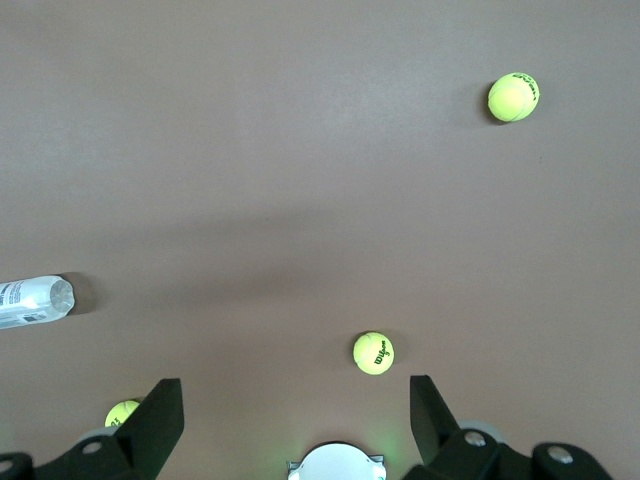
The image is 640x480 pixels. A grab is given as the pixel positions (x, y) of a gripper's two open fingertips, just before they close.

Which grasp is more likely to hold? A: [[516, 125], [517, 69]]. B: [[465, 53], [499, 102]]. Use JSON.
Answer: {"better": "A", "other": "finger_hits_object"}

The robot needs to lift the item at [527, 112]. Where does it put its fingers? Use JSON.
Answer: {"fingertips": [[505, 68], [514, 127]]}

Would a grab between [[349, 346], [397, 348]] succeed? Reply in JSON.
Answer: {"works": true}

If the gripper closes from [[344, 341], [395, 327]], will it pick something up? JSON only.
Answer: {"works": false, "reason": "slips"}

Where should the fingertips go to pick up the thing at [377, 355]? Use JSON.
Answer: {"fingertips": [[348, 355], [398, 346]]}

